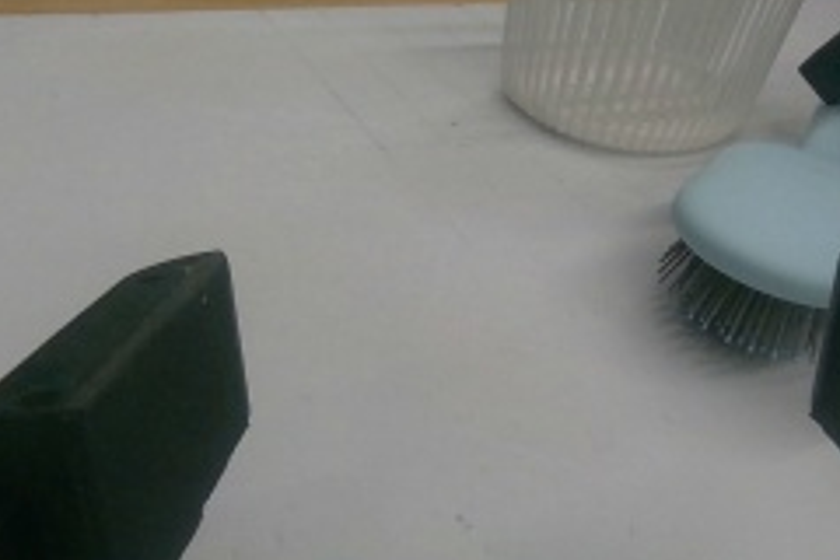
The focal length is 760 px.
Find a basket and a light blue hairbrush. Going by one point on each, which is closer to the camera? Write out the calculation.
Basket: at (649, 5), depth ≈ 29.3 cm
Light blue hairbrush: at (778, 208), depth ≈ 23.7 cm
Comparison: 23.7 < 29.3
Closer: light blue hairbrush
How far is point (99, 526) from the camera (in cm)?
7.0
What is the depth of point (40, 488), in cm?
6.8
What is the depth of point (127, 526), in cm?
7.4
